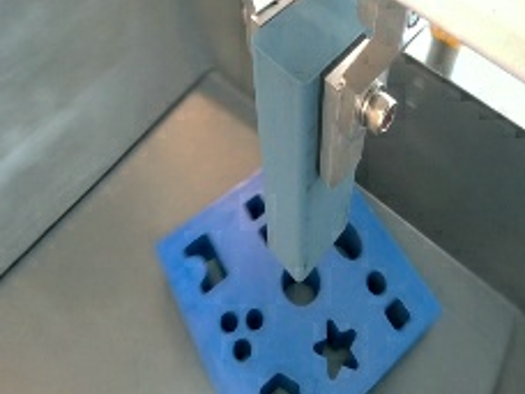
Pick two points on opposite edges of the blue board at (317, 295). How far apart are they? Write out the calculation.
True span ≈ 22.8 cm
Opposite edges: (207, 373), (393, 242)
Span in the image = √((393 - 207)² + (373 - 242)²) = 228 px
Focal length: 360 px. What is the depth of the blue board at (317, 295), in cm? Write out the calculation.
Depth = focal length · true span / span in the image = 360 · 22.8 / 228 = 36.0 cm
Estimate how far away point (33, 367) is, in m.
0.40
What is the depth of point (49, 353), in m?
0.40
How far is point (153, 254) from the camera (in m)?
0.46
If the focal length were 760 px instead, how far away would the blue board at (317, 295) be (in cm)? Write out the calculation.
Depth = focal length · true span / span in the image = 760 · 22.8 / 228 = 76.0 cm
